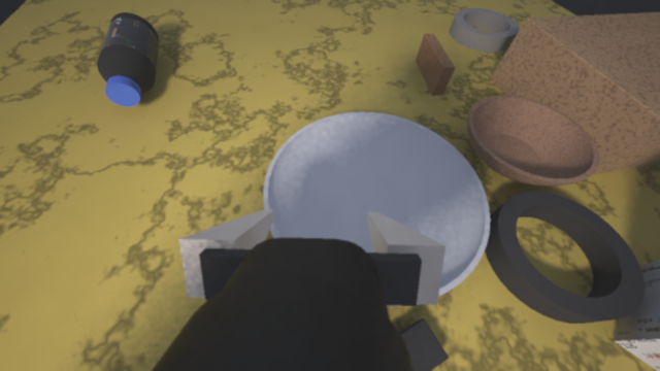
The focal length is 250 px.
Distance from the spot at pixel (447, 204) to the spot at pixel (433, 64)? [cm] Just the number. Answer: 20.3
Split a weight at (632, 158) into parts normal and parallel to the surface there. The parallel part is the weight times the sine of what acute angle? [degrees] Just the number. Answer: 90
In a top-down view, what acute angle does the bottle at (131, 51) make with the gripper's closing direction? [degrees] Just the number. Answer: 71
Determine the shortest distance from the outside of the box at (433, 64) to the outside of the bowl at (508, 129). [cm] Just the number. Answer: 5.7
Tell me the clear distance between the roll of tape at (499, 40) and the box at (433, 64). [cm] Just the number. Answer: 9.3
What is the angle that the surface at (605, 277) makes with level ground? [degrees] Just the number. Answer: 90
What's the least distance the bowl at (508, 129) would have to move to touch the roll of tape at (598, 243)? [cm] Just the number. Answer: 0.6
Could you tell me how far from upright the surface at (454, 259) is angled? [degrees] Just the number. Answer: 57
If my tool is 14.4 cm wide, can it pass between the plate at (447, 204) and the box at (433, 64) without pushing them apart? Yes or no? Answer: no
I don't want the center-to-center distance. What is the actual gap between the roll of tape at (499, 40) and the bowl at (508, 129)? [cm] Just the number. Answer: 17.4
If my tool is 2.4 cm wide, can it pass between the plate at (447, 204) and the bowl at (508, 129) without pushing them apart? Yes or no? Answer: no
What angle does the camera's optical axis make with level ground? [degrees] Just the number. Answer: 56
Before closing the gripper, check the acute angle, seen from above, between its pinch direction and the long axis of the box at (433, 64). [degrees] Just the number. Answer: 84
